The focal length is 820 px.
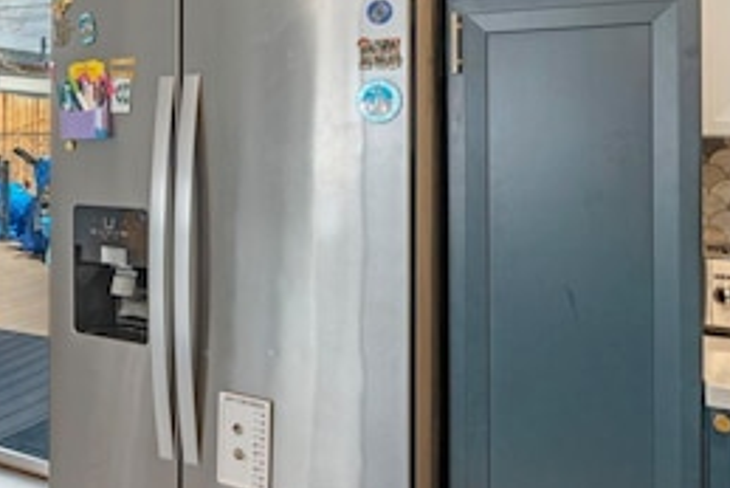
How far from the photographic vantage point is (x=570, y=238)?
186 centimetres

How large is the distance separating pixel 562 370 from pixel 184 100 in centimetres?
98

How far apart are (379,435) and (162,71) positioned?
940 mm

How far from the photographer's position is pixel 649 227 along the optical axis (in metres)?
1.81

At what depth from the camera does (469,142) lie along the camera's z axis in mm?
1889

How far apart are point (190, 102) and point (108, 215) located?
1.24ft

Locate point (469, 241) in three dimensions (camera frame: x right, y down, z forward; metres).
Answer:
(0.21, -0.01, 1.92)

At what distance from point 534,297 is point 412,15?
2.11 feet

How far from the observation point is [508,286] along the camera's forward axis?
191 centimetres

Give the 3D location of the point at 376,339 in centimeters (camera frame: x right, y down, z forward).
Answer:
(1, 19, 182)

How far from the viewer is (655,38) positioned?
5.77ft

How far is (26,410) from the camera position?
3.42 m

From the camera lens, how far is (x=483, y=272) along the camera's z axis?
1921 mm

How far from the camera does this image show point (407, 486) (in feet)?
6.07

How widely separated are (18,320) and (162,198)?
192 centimetres

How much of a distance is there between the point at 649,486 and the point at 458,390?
1.25 ft

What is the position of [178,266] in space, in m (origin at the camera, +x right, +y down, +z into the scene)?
(-0.43, 0.05, 1.86)

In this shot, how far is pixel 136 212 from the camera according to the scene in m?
1.95
